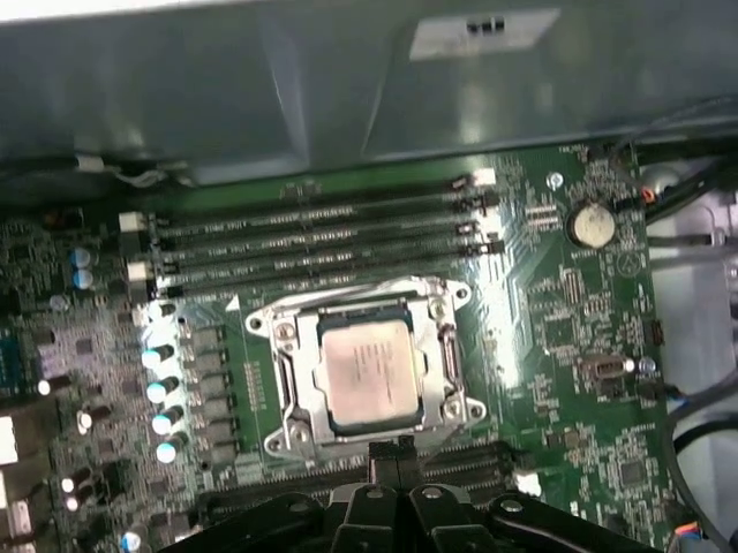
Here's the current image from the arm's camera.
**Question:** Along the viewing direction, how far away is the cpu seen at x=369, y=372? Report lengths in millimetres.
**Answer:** Estimated at 201 millimetres.

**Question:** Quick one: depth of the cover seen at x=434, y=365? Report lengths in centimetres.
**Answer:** The camera is 20.5 centimetres from the cover seen at x=434, y=365.

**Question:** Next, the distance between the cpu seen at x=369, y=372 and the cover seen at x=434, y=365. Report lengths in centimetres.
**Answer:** Roughly 2.9 centimetres.

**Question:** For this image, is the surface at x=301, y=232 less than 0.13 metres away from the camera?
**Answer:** Nope.

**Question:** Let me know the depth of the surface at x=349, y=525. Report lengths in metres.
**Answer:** Somewhere near 0.090 metres.

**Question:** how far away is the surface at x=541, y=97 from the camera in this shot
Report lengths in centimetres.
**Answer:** I'd say 14.8 centimetres.

